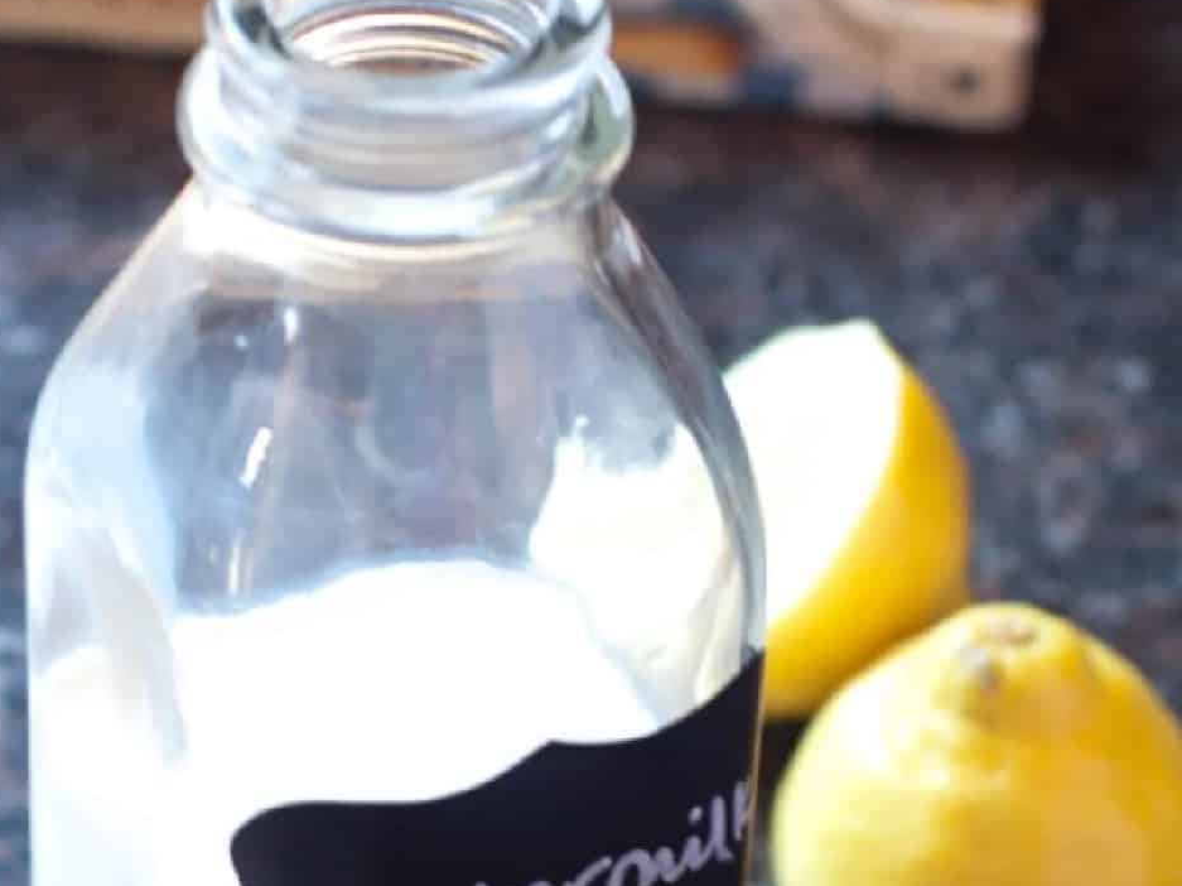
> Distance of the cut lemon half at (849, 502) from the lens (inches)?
The depth is 24.8 in.
